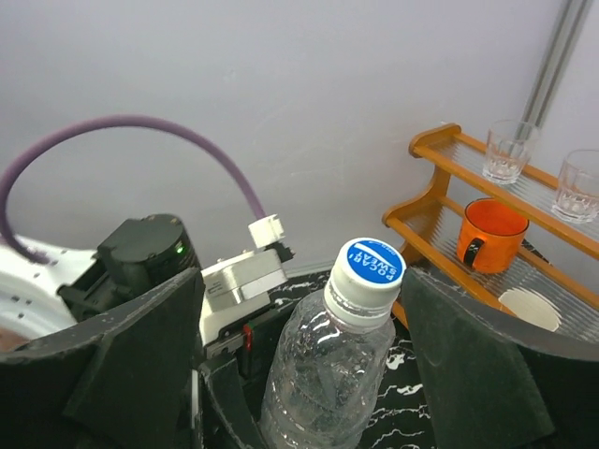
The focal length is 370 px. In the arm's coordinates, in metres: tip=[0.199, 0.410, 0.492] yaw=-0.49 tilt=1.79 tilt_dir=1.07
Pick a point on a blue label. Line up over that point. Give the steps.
Blue label: pixel (377, 262)
Where the gripper would land: (303, 339)
Offset right in the picture ≈ 0.033 m
Offset up in the picture ≈ 0.006 m
Picture right, in the arm's axes = (cos(yaw), sin(yaw)) = (cos(-0.49), sin(-0.49)) = (0.882, -0.471)
Picture up, in the arm's axes = (-sin(yaw), cos(yaw)) = (0.471, 0.882)
Move = offset right · picture right + offset up · picture up = 0.033 · (0.882, -0.471) + 0.006 · (0.471, 0.882) = (0.032, -0.010) m
Goal = tip + move = (0.199, 0.410) + (0.032, -0.010) = (0.231, 0.400) m
Length of the move = √(0.032² + (-0.010)²) = 0.034 m
Lined up to begin with (within 0.02 m)? 0.034 ≥ 0.02, so no
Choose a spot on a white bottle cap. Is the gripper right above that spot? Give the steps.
White bottle cap: pixel (362, 287)
Where the gripper would land: (303, 339)
Offset right in the picture ≈ 0.025 m
Offset up in the picture ≈ -0.006 m, ignoring height (the point only appears above the landing spot because of the viewpoint)
Picture right, in the arm's axes = (cos(yaw), sin(yaw)) = (cos(-0.49), sin(-0.49)) = (0.882, -0.471)
Picture up, in the arm's axes = (-sin(yaw), cos(yaw)) = (0.471, 0.882)
Move = offset right · picture right + offset up · picture up = 0.025 · (0.882, -0.471) + (-0.006) · (0.471, 0.882) = (0.019, -0.017) m
Goal = tip + move = (0.199, 0.410) + (0.019, -0.017) = (0.218, 0.393) m
Length of the move = √(0.019² + (-0.017)²) = 0.025 m
Lined up (within 0.02 m)? 0.025 ≥ 0.02, so no
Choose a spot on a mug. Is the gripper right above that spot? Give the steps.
Mug: pixel (491, 233)
Where the gripper would land: (303, 339)
Offset right in the picture ≈ 0.256 m
Offset up in the picture ≈ 0.295 m
Picture right, in the arm's axes = (cos(yaw), sin(yaw)) = (cos(-0.49), sin(-0.49)) = (0.882, -0.471)
Picture up, in the arm's axes = (-sin(yaw), cos(yaw)) = (0.471, 0.882)
Move = offset right · picture right + offset up · picture up = 0.256 · (0.882, -0.471) + 0.295 · (0.471, 0.882) = (0.365, 0.140) m
Goal = tip + move = (0.199, 0.410) + (0.365, 0.140) = (0.564, 0.550) m
Length of the move = √(0.365² + 0.140²) = 0.391 m
Lined up (within 0.02 m)? 0.391 ≥ 0.02, so no
